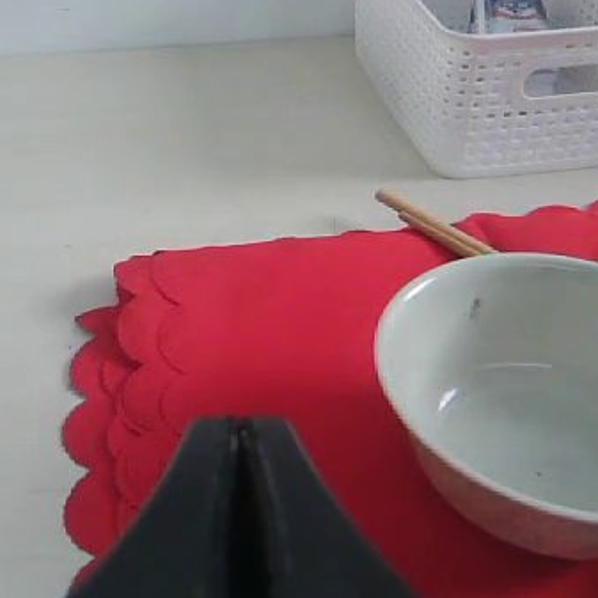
Scanning sideways across the image, starting from which edge, left or right, would the bowl near (x=581, y=410) turn up sooner? -> right
Which way must the camera pan, right or left, for the bowl near (x=581, y=410) to arrive at the middle of the frame? -> right
